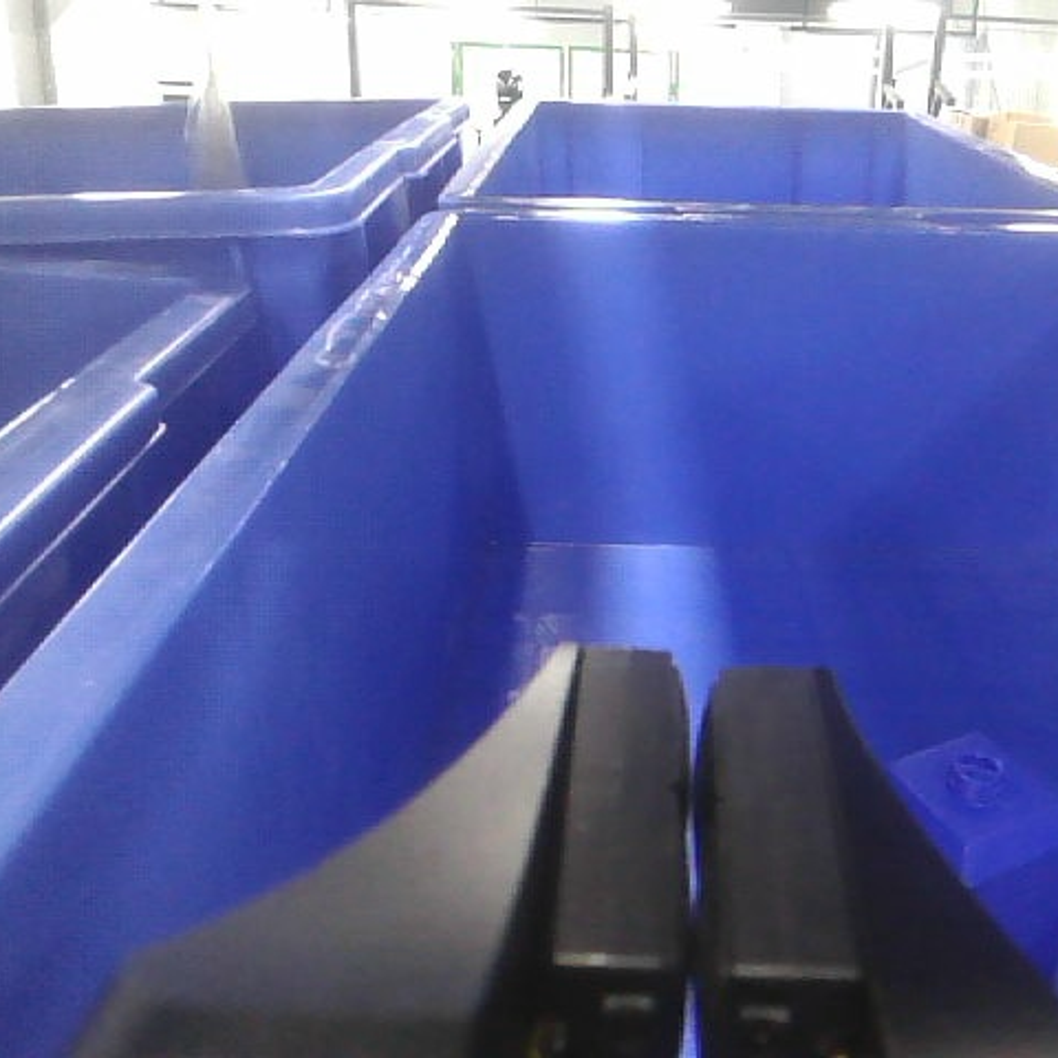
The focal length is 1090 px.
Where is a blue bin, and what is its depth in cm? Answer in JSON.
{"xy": [556, 153], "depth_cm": 88.9}
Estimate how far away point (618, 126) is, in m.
0.896
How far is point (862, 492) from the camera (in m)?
0.563
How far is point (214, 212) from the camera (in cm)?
40.3
